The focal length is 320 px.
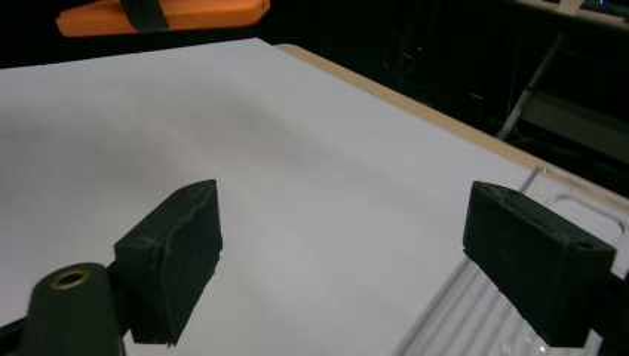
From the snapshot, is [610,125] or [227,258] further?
[610,125]

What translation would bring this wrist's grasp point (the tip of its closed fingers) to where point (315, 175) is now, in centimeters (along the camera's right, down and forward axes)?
(-0.7, -0.8, 22.8)

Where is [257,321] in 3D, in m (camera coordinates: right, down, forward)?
(-0.037, 0.095, 0.211)

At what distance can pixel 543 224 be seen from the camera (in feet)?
0.23

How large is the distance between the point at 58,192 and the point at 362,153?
30.1cm

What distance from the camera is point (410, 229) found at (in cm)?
29.7

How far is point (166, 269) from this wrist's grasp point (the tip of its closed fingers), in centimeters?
6.3

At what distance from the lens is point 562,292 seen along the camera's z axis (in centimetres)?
6.5

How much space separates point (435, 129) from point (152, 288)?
0.46 meters

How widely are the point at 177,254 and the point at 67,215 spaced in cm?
25.4

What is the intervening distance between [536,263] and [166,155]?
0.33 meters

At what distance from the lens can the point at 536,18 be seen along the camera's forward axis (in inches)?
36.11

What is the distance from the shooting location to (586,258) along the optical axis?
0.202ft

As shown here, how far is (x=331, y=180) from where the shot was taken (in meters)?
0.34

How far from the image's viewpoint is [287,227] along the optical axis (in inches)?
10.98

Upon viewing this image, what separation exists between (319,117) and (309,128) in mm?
34

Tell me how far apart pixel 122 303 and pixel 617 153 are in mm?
1829

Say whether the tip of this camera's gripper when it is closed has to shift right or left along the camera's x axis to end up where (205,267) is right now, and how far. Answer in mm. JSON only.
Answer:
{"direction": "left", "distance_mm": 37}

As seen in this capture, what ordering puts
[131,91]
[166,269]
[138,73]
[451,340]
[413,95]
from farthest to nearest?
[413,95], [138,73], [131,91], [451,340], [166,269]

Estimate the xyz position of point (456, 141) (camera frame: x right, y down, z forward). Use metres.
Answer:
(0.194, -0.048, 0.438)

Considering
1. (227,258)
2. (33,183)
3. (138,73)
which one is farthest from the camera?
(138,73)

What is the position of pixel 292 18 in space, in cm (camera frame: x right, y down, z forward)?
(-9.4, -71.6, 144.8)

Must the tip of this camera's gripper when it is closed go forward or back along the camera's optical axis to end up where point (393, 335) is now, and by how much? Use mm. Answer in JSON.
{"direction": "forward", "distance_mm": 104}

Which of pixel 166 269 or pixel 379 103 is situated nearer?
pixel 166 269

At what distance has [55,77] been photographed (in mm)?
427

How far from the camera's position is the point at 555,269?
66 millimetres

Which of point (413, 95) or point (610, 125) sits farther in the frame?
point (413, 95)
